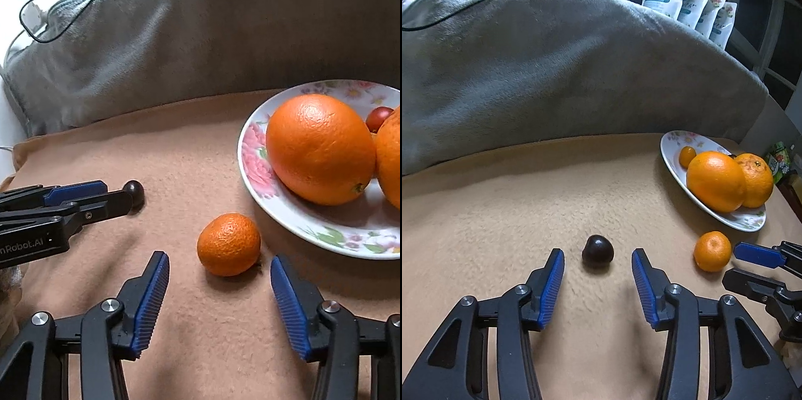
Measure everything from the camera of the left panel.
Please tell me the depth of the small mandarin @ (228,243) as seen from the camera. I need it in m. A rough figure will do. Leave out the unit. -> 0.13
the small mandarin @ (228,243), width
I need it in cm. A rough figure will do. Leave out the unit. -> 4
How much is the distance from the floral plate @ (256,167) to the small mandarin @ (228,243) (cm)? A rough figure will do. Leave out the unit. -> 6
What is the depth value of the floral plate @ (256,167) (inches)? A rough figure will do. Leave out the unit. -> 6
